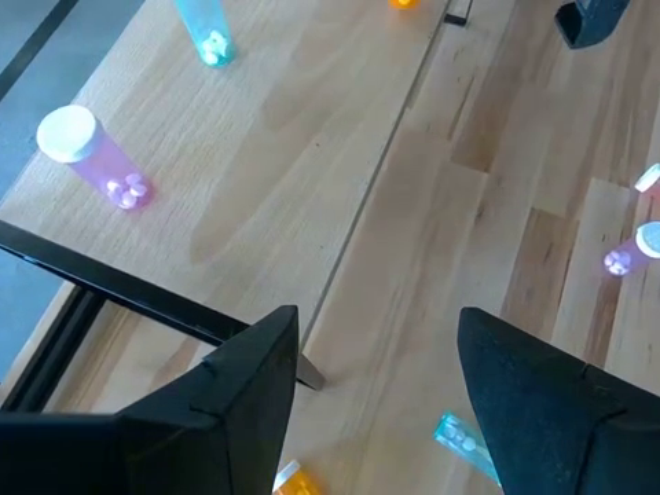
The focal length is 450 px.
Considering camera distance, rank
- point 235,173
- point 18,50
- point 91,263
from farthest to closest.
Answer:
point 18,50
point 235,173
point 91,263

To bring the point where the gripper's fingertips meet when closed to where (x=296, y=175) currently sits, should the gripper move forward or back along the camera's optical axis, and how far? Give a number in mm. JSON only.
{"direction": "forward", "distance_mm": 145}

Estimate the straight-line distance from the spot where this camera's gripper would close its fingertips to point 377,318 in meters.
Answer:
0.266

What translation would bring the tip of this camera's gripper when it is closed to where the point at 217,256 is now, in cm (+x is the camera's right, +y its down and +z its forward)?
(-7.4, -1.5, 13.0)

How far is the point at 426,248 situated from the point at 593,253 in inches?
5.63

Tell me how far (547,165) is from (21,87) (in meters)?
1.796

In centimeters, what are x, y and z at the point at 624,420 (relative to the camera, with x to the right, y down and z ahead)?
(3.9, 2.3, 5.6)

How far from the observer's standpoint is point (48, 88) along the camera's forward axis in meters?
1.567

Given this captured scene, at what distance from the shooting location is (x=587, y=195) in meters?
0.392

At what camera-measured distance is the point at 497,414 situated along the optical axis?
0.085 meters

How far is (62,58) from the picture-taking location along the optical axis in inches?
63.42

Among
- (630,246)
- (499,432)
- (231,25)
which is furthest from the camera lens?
(630,246)

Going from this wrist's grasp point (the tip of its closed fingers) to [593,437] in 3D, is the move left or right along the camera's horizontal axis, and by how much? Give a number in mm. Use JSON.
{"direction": "right", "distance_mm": 22}

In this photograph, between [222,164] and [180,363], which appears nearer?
[222,164]

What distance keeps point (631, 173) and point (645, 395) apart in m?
0.414

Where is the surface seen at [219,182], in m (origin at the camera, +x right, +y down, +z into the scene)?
(-0.063, -0.037, 0.256)

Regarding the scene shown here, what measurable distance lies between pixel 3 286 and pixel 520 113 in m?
1.486

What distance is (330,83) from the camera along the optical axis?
0.275 meters

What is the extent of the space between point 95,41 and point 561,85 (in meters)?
1.706

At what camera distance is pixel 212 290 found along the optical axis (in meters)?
0.233

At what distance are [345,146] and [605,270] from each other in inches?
10.36

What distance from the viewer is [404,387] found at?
1.152 feet

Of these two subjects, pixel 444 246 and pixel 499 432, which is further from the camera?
pixel 444 246

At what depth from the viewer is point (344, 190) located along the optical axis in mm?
249

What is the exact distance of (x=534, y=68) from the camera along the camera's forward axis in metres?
0.443

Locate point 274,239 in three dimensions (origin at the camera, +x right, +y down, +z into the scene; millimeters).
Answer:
(-30, -4, 241)

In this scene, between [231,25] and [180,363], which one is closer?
[231,25]
